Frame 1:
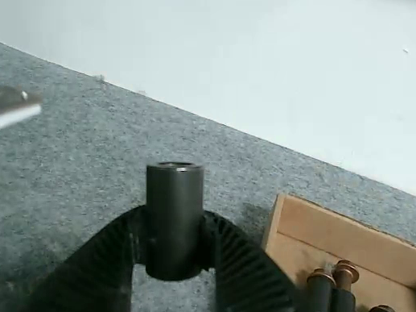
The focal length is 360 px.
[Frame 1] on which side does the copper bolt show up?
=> Right.
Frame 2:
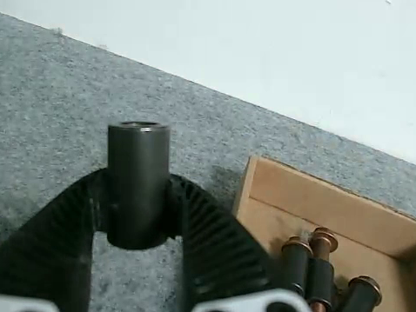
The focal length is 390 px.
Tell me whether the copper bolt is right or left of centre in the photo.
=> Right.
